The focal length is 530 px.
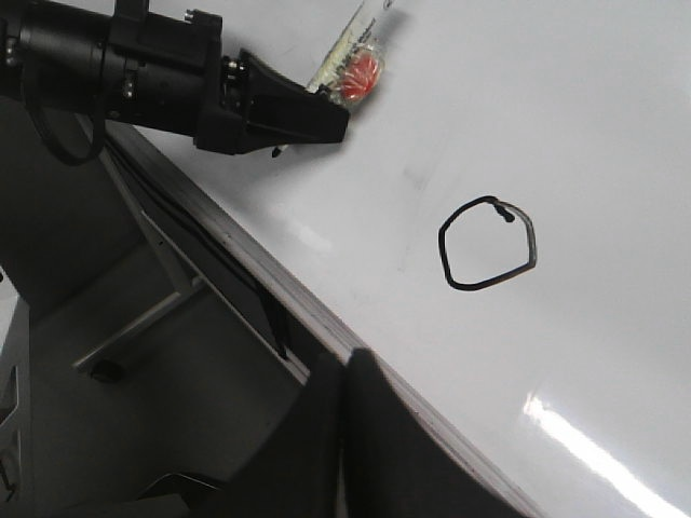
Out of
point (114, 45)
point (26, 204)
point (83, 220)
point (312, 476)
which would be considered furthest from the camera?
point (83, 220)

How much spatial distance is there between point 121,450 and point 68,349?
11.76 inches

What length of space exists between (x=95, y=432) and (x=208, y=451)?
12.36 inches

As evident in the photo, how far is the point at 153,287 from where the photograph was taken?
127.7cm

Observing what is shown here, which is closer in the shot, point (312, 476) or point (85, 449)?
point (312, 476)

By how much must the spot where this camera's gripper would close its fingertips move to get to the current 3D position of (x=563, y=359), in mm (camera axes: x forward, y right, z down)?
(164, 112, 28)

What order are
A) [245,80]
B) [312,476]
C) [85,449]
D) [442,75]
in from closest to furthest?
1. [312,476]
2. [245,80]
3. [442,75]
4. [85,449]

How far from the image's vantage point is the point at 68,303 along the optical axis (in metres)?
1.350

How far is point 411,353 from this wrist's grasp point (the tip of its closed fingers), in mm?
207

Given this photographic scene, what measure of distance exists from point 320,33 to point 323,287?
0.183 m

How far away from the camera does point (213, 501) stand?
0.063m

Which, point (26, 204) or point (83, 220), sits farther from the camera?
point (83, 220)

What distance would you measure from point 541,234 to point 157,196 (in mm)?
517

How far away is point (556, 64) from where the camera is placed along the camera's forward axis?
0.303m

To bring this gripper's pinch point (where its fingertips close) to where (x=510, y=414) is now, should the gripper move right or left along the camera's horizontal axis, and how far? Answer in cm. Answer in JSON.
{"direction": "right", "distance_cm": 8.7}

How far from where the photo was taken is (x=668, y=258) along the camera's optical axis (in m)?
0.265

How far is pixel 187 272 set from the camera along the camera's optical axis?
120.3 centimetres

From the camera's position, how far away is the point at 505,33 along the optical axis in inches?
12.58

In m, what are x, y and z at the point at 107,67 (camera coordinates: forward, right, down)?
(0.259, -0.118, -0.087)

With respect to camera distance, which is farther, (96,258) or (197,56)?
(96,258)

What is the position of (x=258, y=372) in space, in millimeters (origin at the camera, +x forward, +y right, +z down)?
(1168, -201, 276)

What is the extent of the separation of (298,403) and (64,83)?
24.1 centimetres

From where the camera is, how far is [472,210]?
314 millimetres

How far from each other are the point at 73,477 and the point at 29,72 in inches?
50.39

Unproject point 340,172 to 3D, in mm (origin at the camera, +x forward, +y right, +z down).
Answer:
(358, -6, -51)

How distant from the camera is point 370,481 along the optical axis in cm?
6.8

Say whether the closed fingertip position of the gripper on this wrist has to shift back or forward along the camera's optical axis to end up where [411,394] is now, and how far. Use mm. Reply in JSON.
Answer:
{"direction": "forward", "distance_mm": 195}
